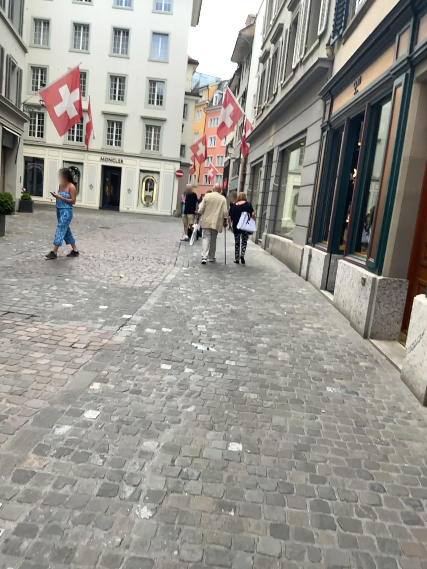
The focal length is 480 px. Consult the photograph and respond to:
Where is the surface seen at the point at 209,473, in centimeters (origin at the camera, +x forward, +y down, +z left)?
(241, 99, 2)

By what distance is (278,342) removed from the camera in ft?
15.7

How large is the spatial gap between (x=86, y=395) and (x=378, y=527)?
189cm

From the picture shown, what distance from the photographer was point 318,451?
273 centimetres

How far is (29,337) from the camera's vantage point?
13.4 ft

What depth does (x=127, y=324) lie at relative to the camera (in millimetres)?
4793

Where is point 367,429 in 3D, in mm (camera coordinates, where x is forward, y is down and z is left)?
(3076, 974, -997)

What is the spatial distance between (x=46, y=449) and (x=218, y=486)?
2.97 feet

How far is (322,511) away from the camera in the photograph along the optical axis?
219cm

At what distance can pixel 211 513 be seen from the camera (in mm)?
2111

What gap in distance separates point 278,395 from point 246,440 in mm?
740

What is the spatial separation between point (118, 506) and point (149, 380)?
1.45 meters

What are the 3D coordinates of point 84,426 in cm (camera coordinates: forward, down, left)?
(273, 85, 73)

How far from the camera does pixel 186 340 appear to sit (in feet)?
15.0

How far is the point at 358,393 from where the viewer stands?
12.0 feet

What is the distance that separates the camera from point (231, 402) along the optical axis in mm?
3295

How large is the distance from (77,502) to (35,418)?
2.68ft
